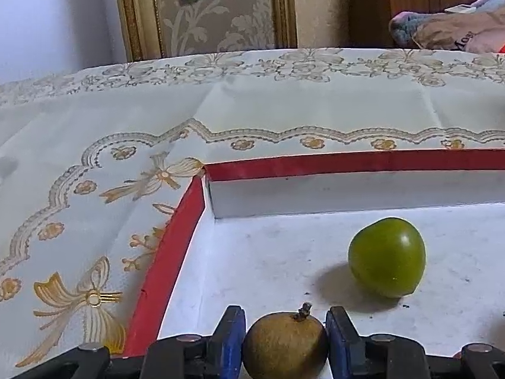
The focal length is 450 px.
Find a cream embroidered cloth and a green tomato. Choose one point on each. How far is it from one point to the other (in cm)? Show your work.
Cream embroidered cloth: pixel (0, 240), depth: about 24.7 cm
Green tomato: pixel (386, 253), depth: about 18.1 cm
Offset across the image: about 22.8 cm
Depth offset = 24.7 - 18.1 = 6.6 cm
Straight-line distance = sqrt(offset across the image^2 + depth offset^2) = sqrt(22.8^2 + 6.6^2) = 23.7 cm
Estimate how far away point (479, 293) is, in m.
0.19
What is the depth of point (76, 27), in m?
0.76
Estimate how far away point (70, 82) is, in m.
0.53
